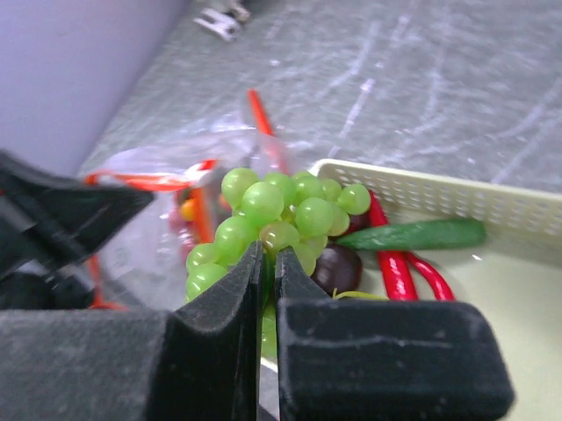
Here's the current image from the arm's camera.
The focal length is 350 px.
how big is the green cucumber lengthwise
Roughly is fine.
14 cm
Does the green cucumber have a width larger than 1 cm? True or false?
True
